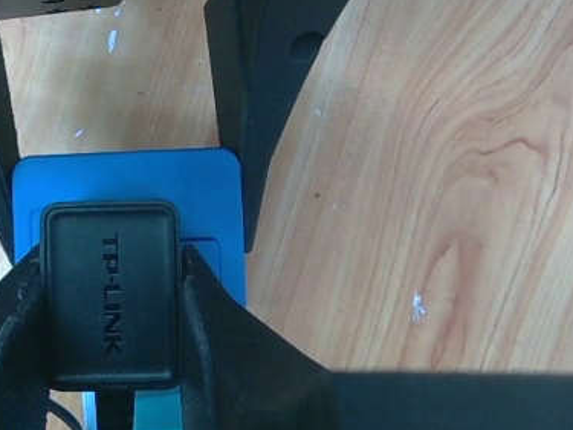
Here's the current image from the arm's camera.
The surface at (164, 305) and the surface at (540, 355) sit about 19 cm from each other.
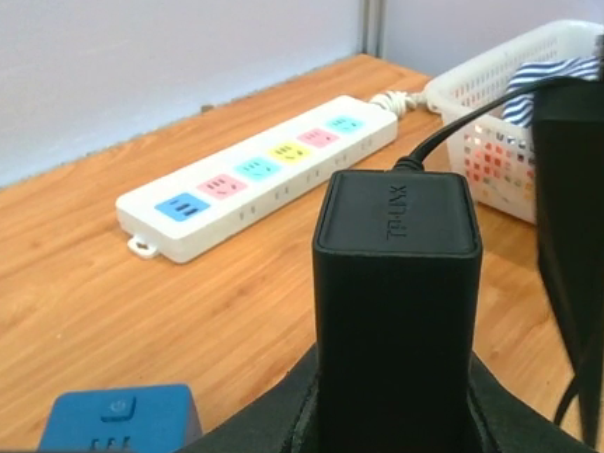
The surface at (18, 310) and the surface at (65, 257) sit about 6 cm from each other.
